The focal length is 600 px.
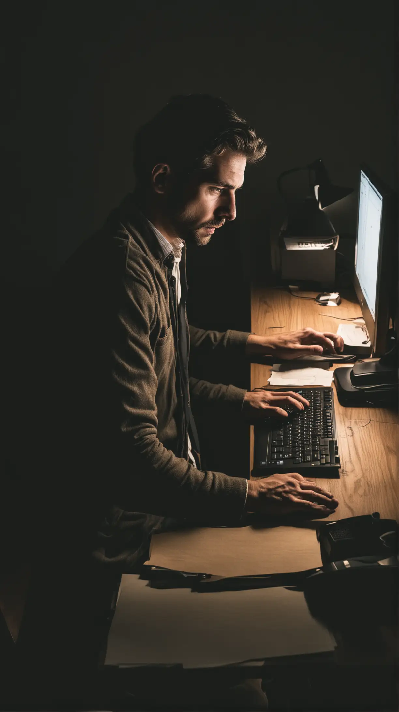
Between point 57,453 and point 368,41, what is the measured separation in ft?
6.98

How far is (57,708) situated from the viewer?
1.30 metres

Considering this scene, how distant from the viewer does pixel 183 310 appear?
1.58 m

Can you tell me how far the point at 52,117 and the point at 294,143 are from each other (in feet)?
3.72

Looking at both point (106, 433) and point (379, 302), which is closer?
point (106, 433)

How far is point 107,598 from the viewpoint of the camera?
1.28 m

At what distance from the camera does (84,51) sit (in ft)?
8.81

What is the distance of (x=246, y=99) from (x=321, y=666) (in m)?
2.30

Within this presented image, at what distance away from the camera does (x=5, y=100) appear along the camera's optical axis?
2.75 metres

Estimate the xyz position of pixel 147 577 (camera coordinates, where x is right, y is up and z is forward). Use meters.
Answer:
(-0.09, -0.39, 1.06)

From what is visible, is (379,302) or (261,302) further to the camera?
(261,302)

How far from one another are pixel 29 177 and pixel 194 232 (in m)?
1.73

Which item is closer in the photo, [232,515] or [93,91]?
[232,515]

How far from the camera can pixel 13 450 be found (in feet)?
3.72

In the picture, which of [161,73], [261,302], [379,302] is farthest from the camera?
[161,73]

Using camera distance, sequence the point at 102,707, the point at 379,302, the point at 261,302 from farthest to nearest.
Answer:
the point at 261,302 → the point at 379,302 → the point at 102,707

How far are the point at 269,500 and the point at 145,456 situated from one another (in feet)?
0.87

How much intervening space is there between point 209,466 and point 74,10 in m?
2.08

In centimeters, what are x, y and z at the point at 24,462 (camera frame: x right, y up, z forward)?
(-34, -21, 116)

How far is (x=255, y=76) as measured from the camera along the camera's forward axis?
2.55 meters

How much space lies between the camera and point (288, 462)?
4.35 feet

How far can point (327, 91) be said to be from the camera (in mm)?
2529

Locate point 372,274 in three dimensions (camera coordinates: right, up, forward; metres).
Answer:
(0.48, 0.23, 1.67)
